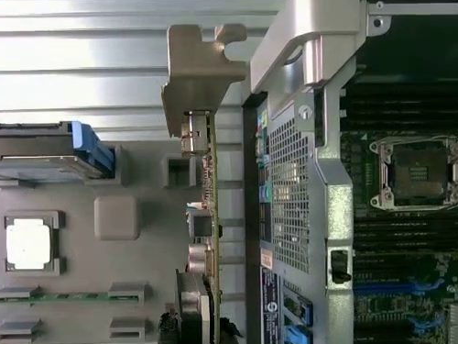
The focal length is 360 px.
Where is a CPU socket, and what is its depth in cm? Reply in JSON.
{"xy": [422, 171], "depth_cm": 36.6}
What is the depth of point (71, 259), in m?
0.37
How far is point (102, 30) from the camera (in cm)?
37.1
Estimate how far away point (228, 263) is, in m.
0.38
